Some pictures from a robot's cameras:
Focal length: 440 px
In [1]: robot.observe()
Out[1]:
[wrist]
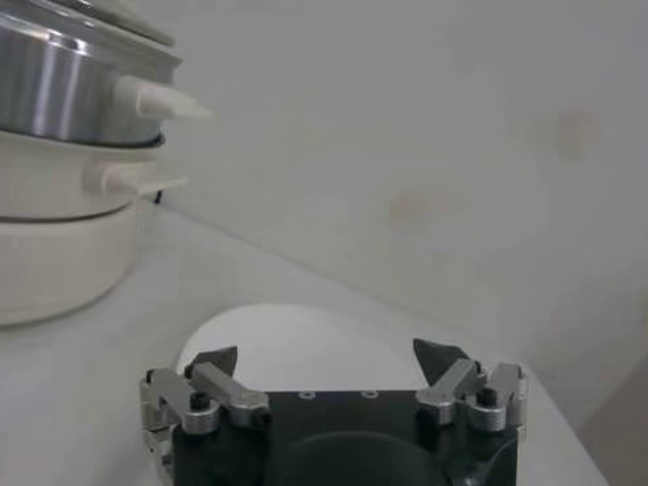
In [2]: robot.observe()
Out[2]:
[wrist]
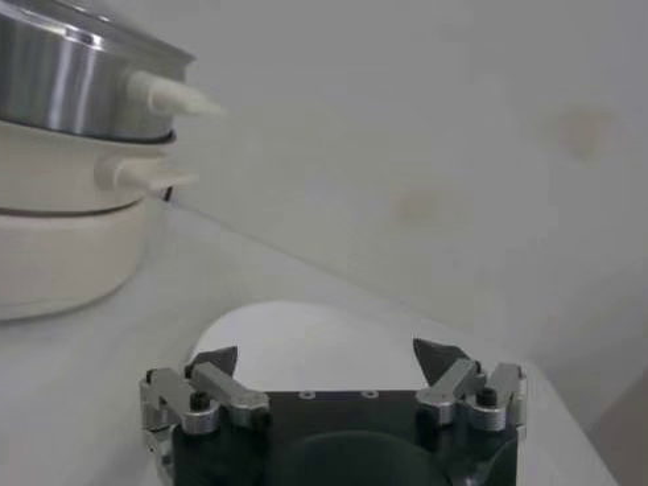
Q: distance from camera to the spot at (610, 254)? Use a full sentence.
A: The spot at (610, 254) appears at a camera distance of 62.0 centimetres.
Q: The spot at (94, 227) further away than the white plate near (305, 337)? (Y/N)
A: N
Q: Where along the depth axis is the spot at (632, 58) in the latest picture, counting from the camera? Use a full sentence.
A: The estimated depth of the spot at (632, 58) in the latest picture from the camera is 55.4 centimetres.
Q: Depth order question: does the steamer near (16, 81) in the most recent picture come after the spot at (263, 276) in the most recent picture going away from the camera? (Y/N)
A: N
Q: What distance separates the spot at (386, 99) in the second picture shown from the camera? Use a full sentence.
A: Along the camera's viewing axis, the spot at (386, 99) in the second picture shown is 60.3 centimetres out.
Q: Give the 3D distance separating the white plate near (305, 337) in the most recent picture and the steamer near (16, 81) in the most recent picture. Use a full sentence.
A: The white plate near (305, 337) in the most recent picture and the steamer near (16, 81) in the most recent picture are 31.4 centimetres apart.
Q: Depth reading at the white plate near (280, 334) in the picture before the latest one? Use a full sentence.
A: The white plate near (280, 334) in the picture before the latest one has a depth from the camera of 43.0 centimetres.
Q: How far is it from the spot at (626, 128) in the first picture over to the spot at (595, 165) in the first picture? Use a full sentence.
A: distance from the spot at (626, 128) in the first picture to the spot at (595, 165) in the first picture is roughly 5.6 centimetres
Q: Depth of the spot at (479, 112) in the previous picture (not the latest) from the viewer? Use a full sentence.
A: Relative to the camera, the spot at (479, 112) in the previous picture (not the latest) sits at a depth of 59.4 centimetres.
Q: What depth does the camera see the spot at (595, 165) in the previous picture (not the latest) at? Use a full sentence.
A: The photo places the spot at (595, 165) in the previous picture (not the latest) at a depth of 59.5 centimetres.
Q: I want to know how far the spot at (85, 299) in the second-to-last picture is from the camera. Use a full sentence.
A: The camera is separated from the spot at (85, 299) in the second-to-last picture by 35.7 centimetres.
